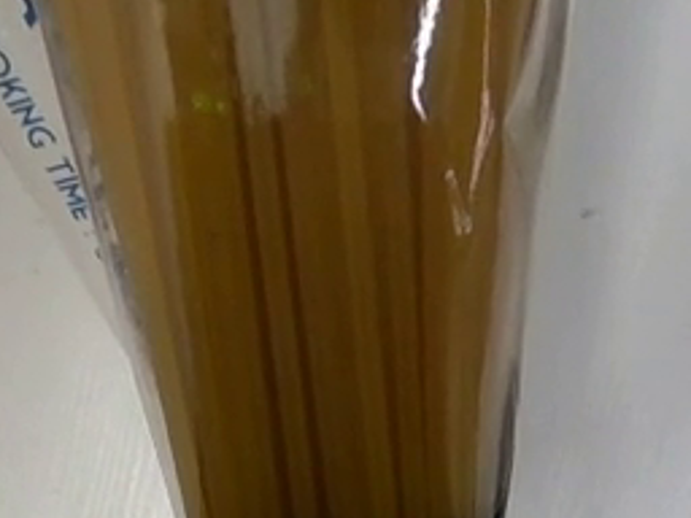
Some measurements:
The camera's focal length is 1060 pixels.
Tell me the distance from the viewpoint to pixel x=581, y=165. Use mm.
355 mm
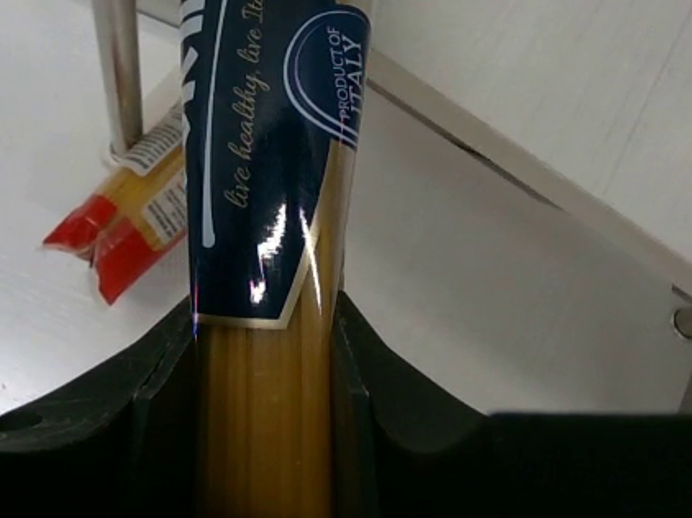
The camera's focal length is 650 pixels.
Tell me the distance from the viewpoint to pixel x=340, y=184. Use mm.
128 mm
